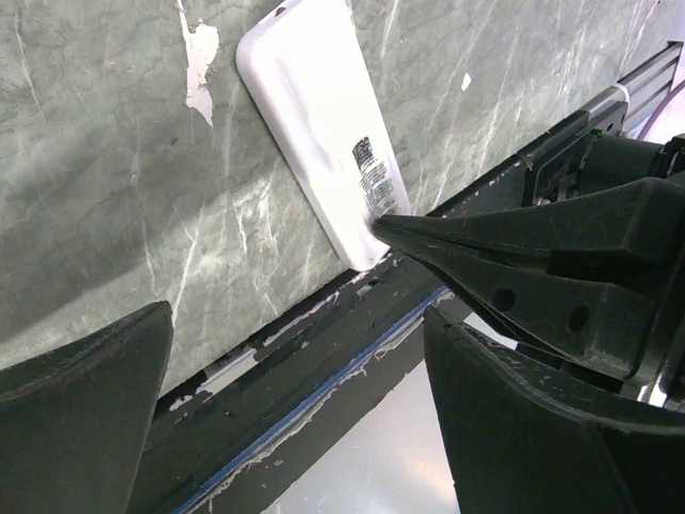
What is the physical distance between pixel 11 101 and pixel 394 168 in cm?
15.6

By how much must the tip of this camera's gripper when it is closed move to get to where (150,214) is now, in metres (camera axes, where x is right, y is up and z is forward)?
(-0.054, 0.034, 0.014)

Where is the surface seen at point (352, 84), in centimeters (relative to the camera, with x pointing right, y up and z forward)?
(0.4, 6.9, 18.6)

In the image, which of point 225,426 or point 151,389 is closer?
point 151,389

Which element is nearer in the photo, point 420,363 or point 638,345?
point 638,345

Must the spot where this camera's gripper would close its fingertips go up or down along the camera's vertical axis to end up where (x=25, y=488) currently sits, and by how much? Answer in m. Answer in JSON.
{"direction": "down", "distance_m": 0.019}

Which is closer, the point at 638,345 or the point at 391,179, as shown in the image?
the point at 638,345

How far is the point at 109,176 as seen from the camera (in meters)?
0.15

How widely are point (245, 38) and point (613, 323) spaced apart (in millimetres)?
144

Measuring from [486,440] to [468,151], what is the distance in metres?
0.24

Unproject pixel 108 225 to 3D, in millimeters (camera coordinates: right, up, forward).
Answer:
(-80, 11, 153)

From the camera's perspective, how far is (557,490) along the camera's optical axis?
0.07m

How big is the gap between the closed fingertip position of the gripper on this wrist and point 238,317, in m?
0.07

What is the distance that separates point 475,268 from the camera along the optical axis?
17.2 cm

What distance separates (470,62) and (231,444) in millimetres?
253

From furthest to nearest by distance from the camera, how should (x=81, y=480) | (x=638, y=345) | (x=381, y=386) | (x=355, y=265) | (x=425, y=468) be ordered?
1. (x=425, y=468)
2. (x=381, y=386)
3. (x=355, y=265)
4. (x=638, y=345)
5. (x=81, y=480)

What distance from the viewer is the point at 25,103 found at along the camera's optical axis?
0.12 metres

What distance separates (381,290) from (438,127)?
103 mm

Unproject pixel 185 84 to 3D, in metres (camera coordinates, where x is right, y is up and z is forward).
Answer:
(-0.054, 0.059, 0.156)

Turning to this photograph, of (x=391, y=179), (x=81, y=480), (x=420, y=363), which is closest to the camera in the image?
(x=81, y=480)

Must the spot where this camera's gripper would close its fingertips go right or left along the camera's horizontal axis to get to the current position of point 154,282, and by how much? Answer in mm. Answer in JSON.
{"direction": "left", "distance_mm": 57}

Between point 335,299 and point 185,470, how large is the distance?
11.5 centimetres

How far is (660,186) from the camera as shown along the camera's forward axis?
0.13m

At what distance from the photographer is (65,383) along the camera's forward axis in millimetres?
83

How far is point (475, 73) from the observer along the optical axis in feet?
0.93

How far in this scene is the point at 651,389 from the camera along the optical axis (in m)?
0.13

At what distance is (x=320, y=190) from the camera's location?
0.655 ft
